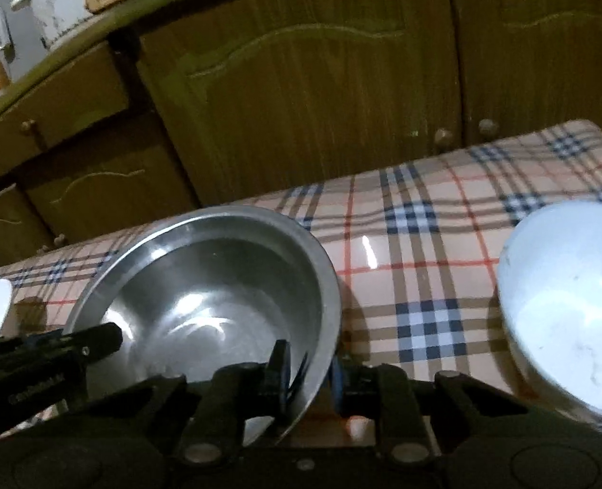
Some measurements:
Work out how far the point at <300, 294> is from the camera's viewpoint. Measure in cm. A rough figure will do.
around 17 cm
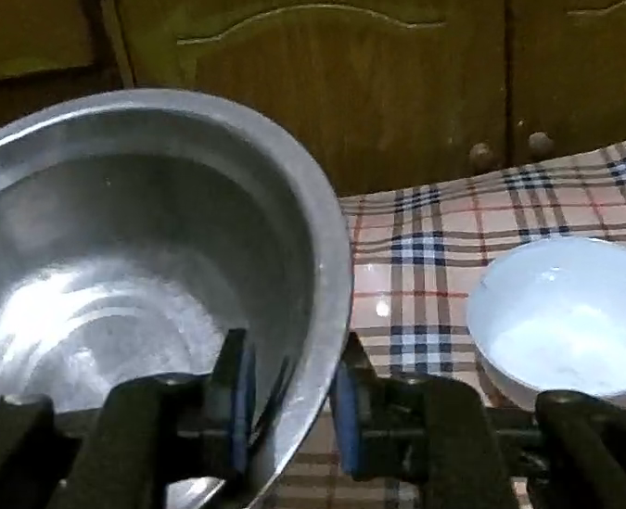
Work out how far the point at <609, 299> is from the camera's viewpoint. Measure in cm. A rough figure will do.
around 40 cm
